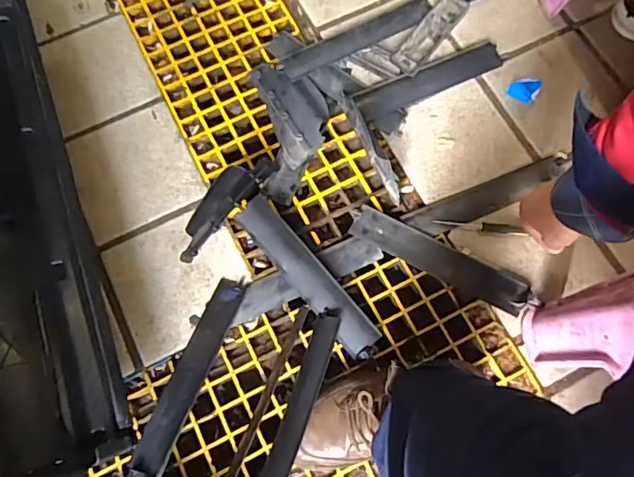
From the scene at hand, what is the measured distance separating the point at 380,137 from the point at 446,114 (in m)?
0.127

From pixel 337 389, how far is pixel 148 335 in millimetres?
297

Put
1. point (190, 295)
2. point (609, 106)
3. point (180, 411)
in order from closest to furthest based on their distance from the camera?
point (180, 411), point (190, 295), point (609, 106)

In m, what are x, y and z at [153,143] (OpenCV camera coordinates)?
(-0.280, -0.163, 0.865)

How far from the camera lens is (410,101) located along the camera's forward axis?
2.822 ft

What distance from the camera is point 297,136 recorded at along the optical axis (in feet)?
2.745

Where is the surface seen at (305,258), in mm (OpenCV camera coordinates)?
(-17, 30, 758)

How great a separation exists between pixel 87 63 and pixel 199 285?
0.479 m

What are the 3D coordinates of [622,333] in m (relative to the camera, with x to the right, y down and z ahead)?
(0.339, 0.106, 0.560)

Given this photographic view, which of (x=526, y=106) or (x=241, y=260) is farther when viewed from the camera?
(x=526, y=106)

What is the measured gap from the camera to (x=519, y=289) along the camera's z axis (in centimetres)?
75.9

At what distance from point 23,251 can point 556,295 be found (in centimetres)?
82.9

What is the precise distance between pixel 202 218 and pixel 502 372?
1.620 feet

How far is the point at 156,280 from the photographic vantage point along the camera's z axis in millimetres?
795

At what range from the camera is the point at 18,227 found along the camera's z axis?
802 millimetres

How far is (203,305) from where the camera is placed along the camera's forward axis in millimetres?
777

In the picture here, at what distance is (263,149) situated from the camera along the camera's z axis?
855 millimetres

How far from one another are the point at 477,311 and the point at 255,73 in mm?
549

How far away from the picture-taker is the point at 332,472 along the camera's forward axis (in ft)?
2.280

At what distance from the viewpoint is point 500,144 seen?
33.83 inches

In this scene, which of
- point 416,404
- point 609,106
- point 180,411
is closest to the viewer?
point 416,404

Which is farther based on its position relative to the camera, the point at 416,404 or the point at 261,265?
the point at 261,265

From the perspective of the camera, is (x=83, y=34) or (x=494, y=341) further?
(x=83, y=34)
